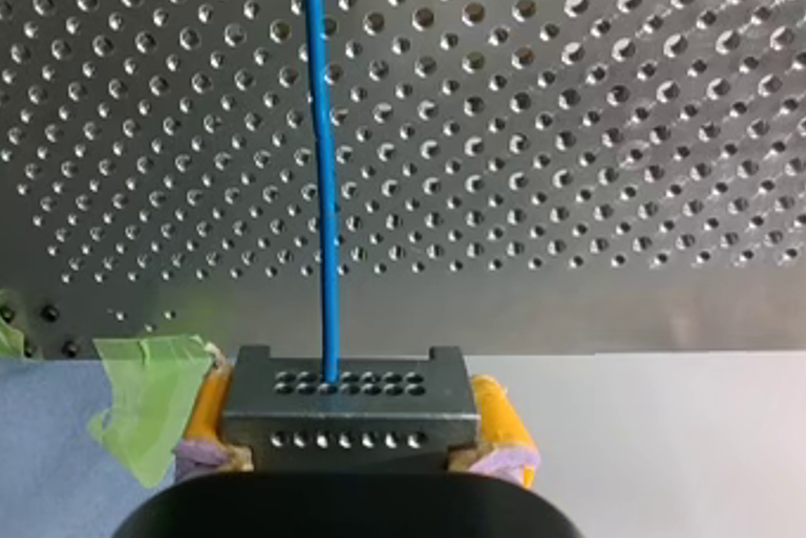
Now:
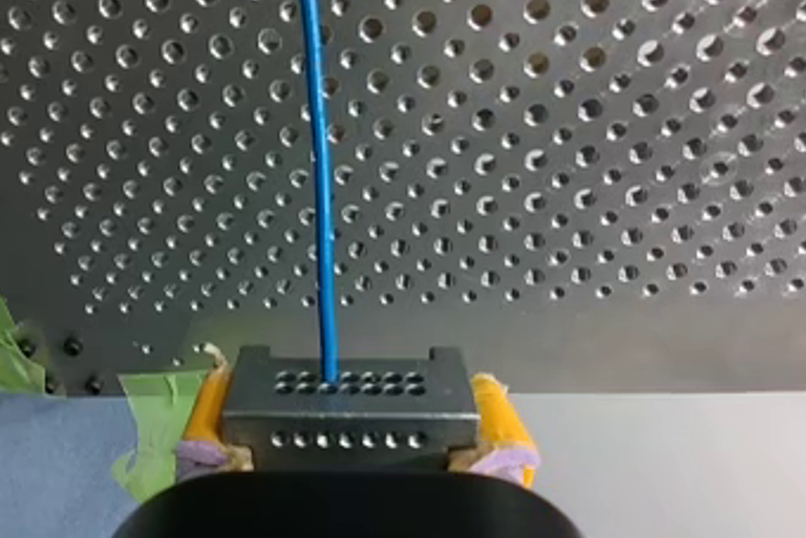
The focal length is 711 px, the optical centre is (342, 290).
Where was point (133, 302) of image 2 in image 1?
[108, 271]
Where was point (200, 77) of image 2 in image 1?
[170, 65]
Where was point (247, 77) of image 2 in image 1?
[214, 66]
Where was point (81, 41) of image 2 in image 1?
[61, 31]
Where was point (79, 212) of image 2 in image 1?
[56, 187]
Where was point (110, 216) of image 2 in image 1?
[85, 192]
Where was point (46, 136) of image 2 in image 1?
[26, 117]
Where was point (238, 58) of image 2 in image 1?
[205, 49]
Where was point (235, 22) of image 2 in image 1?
[203, 17]
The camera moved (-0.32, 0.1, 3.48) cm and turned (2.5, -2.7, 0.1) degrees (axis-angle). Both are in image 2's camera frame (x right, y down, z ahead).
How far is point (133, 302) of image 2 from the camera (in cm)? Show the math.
Same point in image 1: (108, 271)
Lens distortion: small
Without the rotation = (108, 271) rotated by (-2.5, 2.7, -0.1) degrees = (145, 302)
Shift in x = 145 − 133 = 12 px
Pixels from centre = 145 − 342 = -197 px
Depth = (focal length × move right − pixels from centre × move ahead) ÷ shift = (711 × (-0.32) − (-197) × 3.48) ÷ 12 = (-227.52 − (-685.56)) ÷ 12 = 458.04 ÷ 12 = 38.2 cm
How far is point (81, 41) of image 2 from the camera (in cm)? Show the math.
Same point in image 1: (61, 31)
Lens distortion: small
Without the rotation = (61, 31) rotated by (-2.5, 2.7, -0.1) degrees = (102, 70)
Shift in y = 70 − 41 = 29 px
Pixels from centre = 70 − 290 = -220 px
Depth = (focal length × move down − pixels from centre × move ahead) ÷ shift = (711 × 0.1 − (-220) × 3.48) ÷ 29 = (71.1 − (-765.6)) ÷ 29 = 836.7 ÷ 29 = 28.9 cm
